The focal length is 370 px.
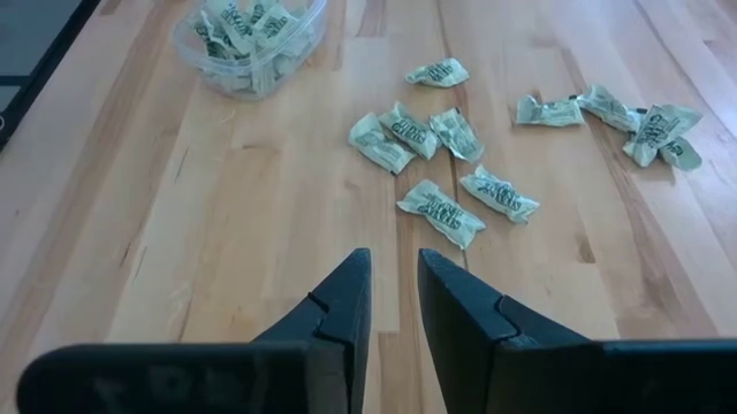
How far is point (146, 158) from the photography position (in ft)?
0.970

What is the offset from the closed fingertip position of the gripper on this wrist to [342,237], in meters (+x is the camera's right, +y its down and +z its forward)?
(-0.026, 0.003, 0.148)

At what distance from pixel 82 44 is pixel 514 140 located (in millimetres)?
423

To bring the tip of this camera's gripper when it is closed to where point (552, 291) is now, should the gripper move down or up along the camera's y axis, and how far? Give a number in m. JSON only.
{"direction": "down", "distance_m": 0.036}

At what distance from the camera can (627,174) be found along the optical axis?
0.920 ft

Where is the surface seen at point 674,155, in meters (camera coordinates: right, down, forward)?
(0.231, -0.037, 0.278)

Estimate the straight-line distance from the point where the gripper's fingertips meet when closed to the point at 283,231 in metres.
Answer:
0.166

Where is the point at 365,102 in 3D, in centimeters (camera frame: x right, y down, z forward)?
(0.0, -8.8, 32.3)

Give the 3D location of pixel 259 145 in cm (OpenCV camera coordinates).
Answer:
(-8.5, -4.8, 30.1)

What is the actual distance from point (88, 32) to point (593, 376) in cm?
50.0

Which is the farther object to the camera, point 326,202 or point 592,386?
point 326,202

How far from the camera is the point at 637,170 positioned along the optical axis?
28.2cm

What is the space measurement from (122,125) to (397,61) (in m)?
0.248

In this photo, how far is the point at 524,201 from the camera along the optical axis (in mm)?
261

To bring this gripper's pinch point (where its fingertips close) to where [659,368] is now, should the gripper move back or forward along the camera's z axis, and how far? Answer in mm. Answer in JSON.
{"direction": "back", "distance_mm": 73}

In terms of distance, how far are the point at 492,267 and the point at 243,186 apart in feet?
0.608

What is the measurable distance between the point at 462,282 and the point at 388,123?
0.234m

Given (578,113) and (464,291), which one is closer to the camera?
(464,291)

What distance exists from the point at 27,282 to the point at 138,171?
0.328 ft

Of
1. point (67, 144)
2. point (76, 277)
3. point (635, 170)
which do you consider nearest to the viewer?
point (76, 277)

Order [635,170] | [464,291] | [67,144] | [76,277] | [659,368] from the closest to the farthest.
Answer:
[659,368], [464,291], [76,277], [635,170], [67,144]

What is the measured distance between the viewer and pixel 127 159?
295mm

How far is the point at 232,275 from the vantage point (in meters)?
0.244

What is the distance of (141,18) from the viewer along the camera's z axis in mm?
393

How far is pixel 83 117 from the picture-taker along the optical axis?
320mm

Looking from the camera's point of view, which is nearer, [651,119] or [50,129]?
[651,119]

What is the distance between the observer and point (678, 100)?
12.58 inches
